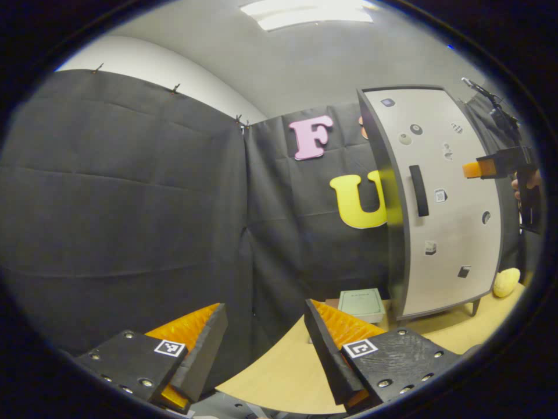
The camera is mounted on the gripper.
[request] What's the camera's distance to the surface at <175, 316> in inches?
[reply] 21.8
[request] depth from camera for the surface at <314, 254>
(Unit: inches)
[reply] 38.1
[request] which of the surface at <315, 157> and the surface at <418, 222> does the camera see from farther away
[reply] surface at <315, 157>
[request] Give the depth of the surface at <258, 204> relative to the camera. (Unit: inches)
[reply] 44.3
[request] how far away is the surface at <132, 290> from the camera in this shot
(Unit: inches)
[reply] 17.5
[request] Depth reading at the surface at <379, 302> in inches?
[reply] 22.6
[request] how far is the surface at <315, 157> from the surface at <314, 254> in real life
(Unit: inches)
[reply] 25.0
